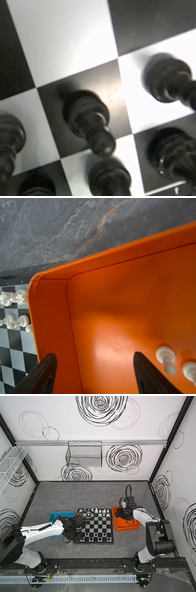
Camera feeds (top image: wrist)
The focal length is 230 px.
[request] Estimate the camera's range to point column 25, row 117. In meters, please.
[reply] Point column 25, row 117 sits about 0.09 meters away.
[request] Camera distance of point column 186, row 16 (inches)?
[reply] 4 inches, roughly.
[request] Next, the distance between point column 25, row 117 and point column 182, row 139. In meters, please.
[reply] Just about 0.06 meters.
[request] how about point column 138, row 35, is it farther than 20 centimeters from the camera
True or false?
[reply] false
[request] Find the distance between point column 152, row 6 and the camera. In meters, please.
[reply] Close to 0.09 meters.
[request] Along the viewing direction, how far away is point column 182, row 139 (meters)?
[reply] I'd estimate 0.11 meters.
